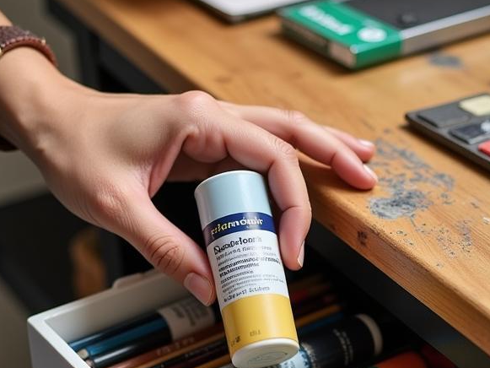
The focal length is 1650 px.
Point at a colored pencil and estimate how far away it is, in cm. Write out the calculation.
Position in the image: (150, 344)
Endpoints: (85, 360), (341, 306)
Size in the image = sqrt((341 - 85)^2 + (360 - 306)^2) = 262 px
True size ≈ 14.0 cm
Depth = focal length * true size / size in the image = 1650 * 14.0 / 262 = 88.2 cm
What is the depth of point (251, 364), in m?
0.83
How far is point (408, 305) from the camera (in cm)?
81.8
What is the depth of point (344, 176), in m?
0.86
